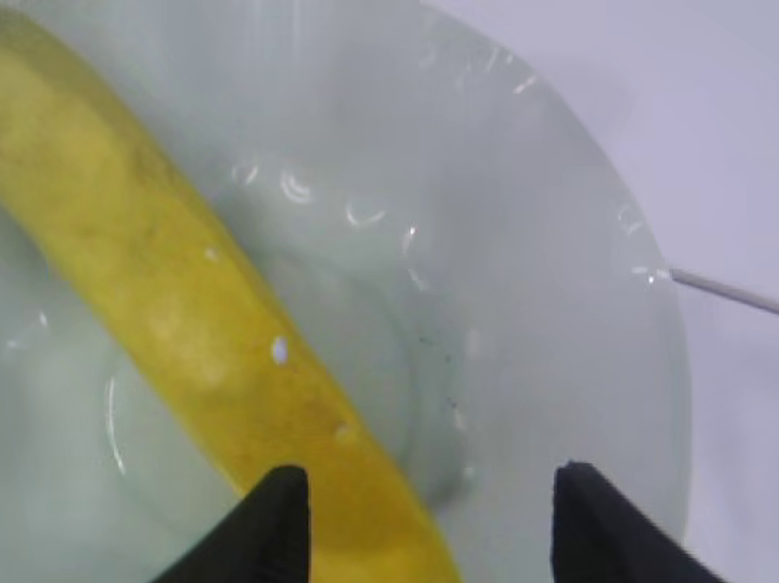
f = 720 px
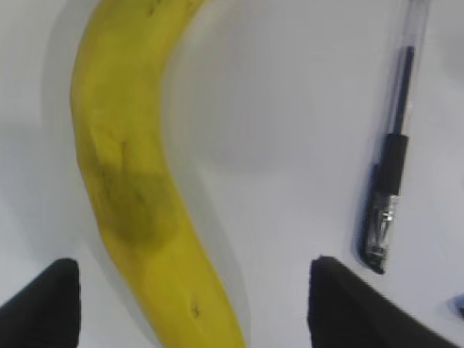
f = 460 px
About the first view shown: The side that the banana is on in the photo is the left.
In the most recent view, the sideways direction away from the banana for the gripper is right.
